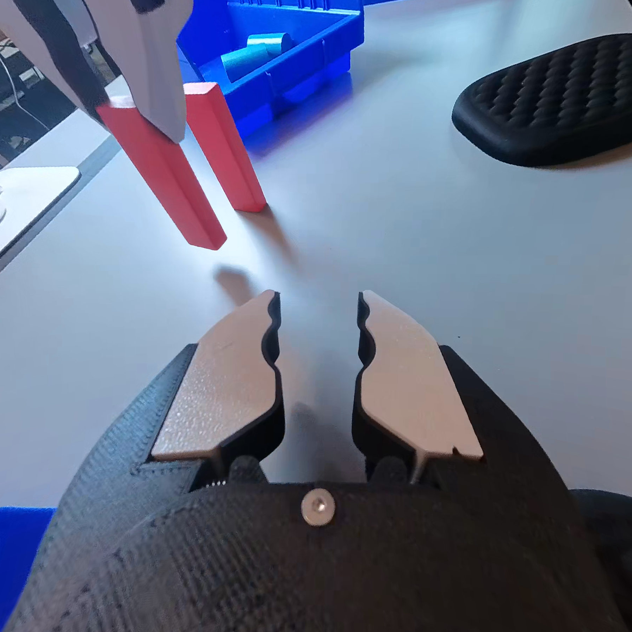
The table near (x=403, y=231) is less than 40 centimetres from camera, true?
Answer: Yes.
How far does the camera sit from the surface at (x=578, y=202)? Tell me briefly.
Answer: Maybe 18.9 centimetres.
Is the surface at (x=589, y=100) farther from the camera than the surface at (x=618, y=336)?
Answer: Yes.
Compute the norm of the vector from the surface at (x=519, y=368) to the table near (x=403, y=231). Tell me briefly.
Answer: My estimate is 11.6 centimetres.
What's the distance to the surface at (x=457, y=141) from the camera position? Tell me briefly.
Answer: 24.7 centimetres, roughly.
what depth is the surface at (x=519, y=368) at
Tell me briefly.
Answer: Around 14.4 centimetres.
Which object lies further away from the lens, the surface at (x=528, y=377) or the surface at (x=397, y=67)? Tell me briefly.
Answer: My answer is the surface at (x=397, y=67).
